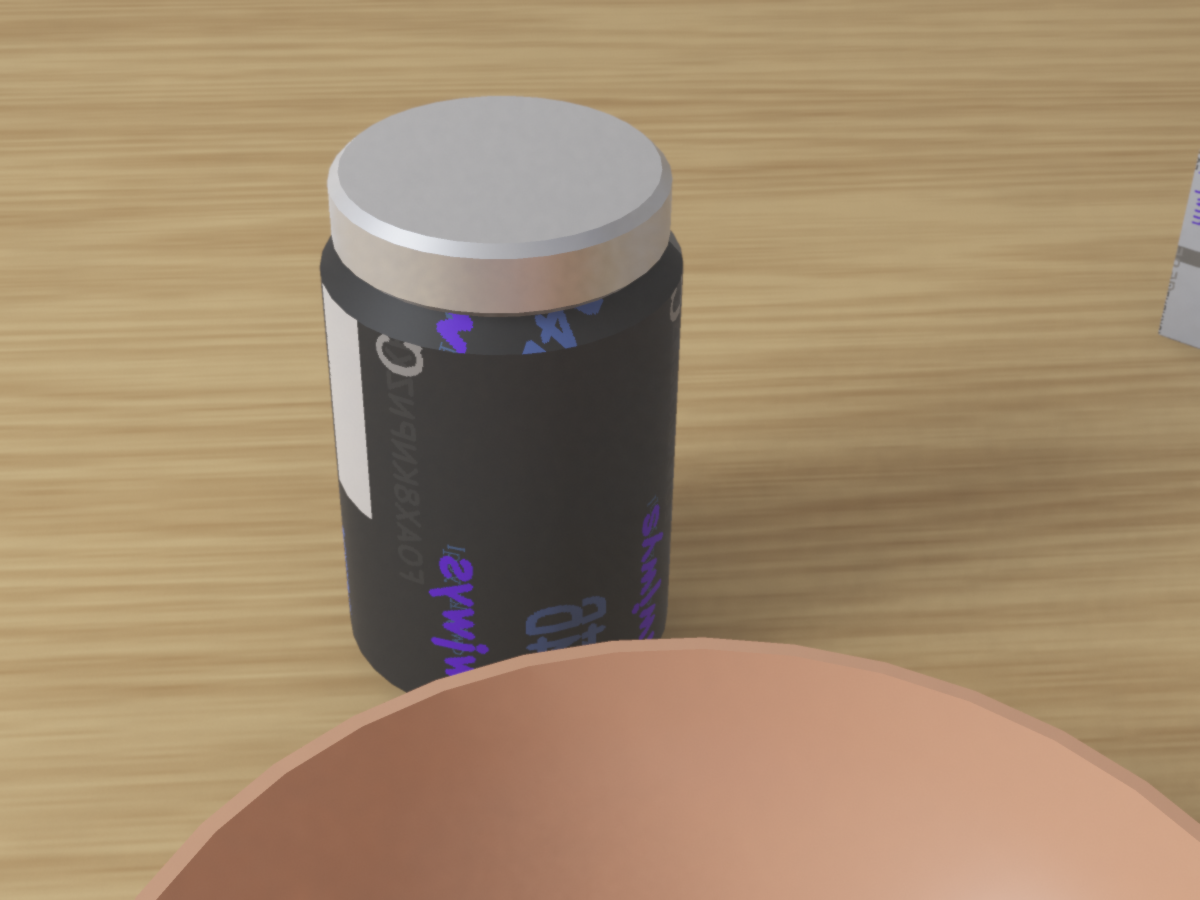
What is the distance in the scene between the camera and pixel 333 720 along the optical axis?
38.2 centimetres

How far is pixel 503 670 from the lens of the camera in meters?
0.31

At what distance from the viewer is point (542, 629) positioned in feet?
1.19

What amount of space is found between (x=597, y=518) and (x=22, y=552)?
155 mm

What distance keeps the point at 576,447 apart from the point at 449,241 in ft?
0.16

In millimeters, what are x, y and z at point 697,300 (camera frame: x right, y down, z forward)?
(28, -43, 525)

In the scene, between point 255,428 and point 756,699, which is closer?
point 756,699

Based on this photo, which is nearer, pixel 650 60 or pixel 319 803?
pixel 319 803

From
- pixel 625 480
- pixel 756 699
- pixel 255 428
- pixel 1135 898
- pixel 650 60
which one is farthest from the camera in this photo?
pixel 650 60

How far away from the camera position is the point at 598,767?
320 mm

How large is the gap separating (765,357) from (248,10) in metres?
0.30

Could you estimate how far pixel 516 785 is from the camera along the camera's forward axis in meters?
0.32

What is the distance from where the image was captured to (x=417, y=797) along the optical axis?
1.012ft

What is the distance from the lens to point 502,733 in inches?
12.38

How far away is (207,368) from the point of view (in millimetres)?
492

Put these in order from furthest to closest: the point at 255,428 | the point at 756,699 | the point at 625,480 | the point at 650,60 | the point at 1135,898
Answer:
the point at 650,60 → the point at 255,428 → the point at 625,480 → the point at 756,699 → the point at 1135,898

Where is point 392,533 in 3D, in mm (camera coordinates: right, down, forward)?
(-41, 16, 357)

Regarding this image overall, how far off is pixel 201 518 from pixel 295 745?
8.3cm

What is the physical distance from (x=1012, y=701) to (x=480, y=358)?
0.15 meters

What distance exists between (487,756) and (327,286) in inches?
3.70

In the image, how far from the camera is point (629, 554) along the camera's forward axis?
0.36 m

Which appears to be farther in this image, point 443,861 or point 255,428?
point 255,428

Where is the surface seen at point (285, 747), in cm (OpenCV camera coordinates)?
(-6.5, 6.2, 37.6)
